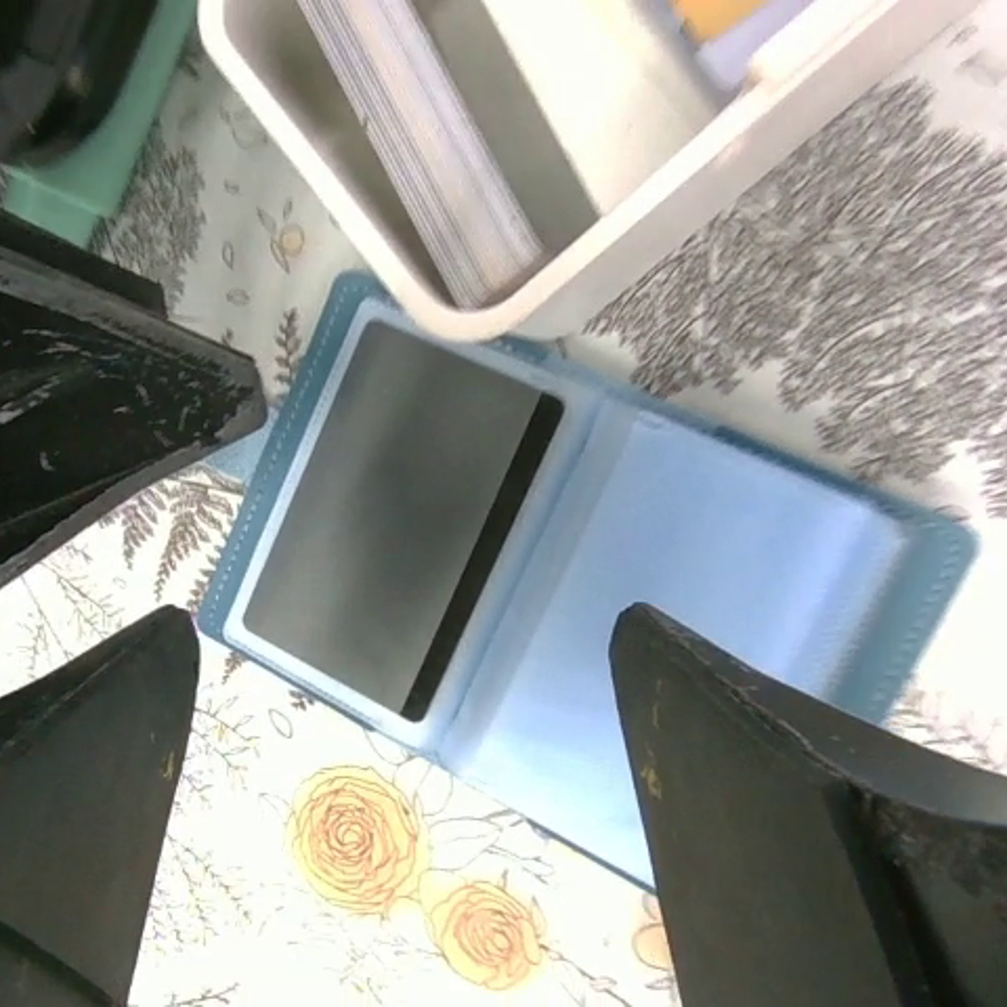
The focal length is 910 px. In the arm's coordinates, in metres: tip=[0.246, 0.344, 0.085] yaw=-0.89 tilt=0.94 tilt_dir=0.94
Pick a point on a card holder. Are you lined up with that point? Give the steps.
Card holder: at (487, 498)
Going straight down, the gripper lands at: (501, 596)
Offset right in the image: about -0.003 m
Offset up in the image: about 0.023 m
Image right, in the arm's axes = (cos(yaw), sin(yaw)) = (cos(-0.89), sin(-0.89)) = (0.629, -0.777)
Image up, in the arm's axes = (-sin(yaw), cos(yaw)) = (0.777, 0.629)
Move = offset right * image right + offset up * image up = -0.003 * (0.629, -0.777) + 0.023 * (0.777, 0.629) = (0.016, 0.017) m
New position = tip + move = (0.246, 0.344) + (0.016, 0.017) = (0.262, 0.361) m
Length of the move = sqrt(0.016^2 + 0.017^2) = 0.023 m
Lined up (within 0.02 m)? 0.023 >= 0.02, so no
